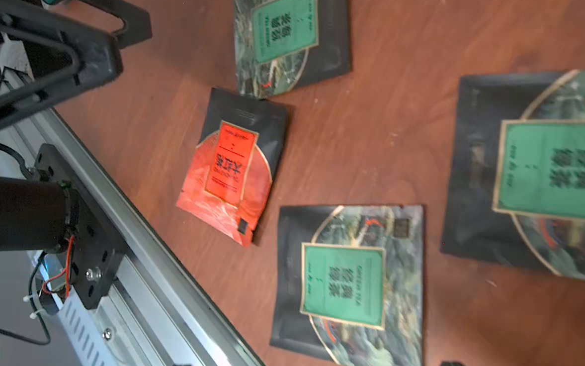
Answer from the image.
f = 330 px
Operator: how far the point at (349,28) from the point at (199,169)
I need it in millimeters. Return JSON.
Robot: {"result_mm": 141}
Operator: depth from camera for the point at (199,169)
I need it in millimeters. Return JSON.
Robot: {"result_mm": 257}
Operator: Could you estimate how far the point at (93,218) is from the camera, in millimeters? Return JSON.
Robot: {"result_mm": 316}
